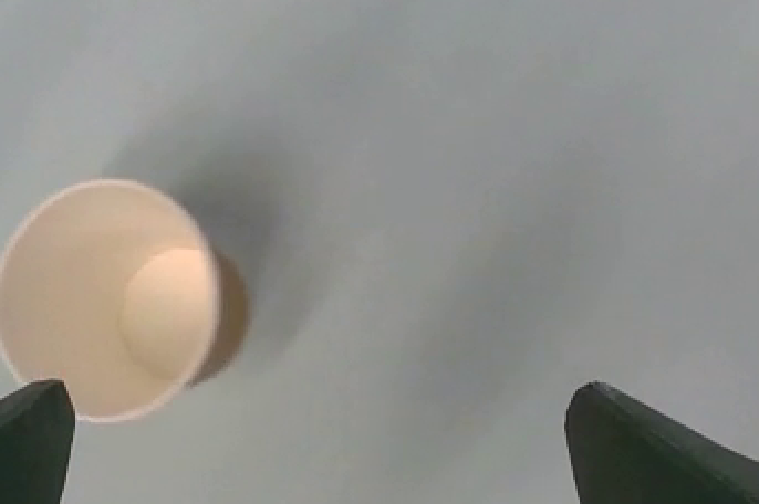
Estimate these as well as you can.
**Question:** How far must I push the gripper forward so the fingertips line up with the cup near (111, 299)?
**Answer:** Around 0.160m.

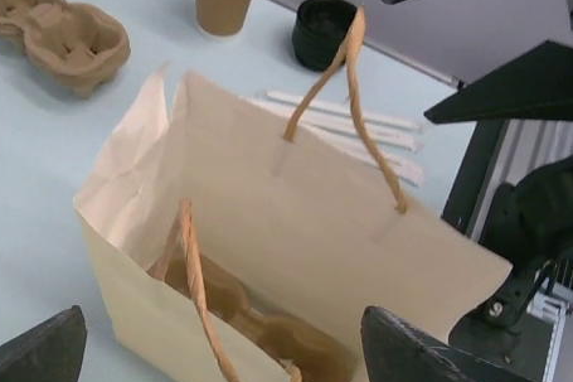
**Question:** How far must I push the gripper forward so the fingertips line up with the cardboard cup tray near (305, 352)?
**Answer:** Around 0.139m.

